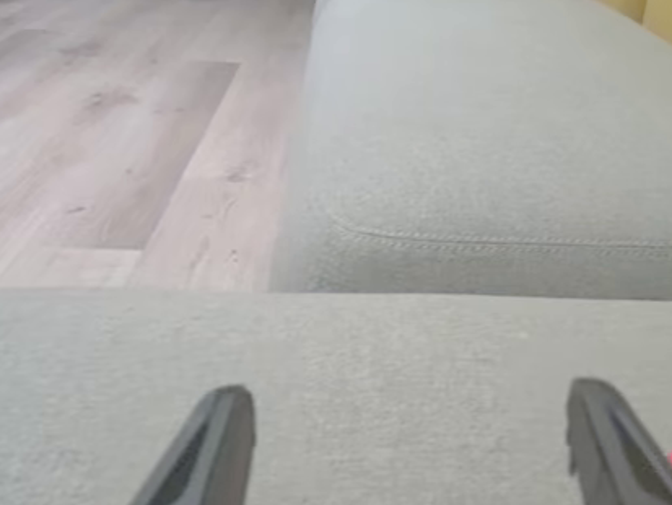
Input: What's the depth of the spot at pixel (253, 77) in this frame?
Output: Maybe 226.9 centimeters.
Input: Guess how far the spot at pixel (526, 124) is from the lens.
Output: Close to 71.3 centimeters.
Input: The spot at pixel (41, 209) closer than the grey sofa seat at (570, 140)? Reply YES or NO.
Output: NO
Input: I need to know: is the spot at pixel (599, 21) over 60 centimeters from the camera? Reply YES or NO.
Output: YES
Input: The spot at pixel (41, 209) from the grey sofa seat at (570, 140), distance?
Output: ~101.7 centimeters
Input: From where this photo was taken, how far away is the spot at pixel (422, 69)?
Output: The camera is 89.1 centimeters from the spot at pixel (422, 69).
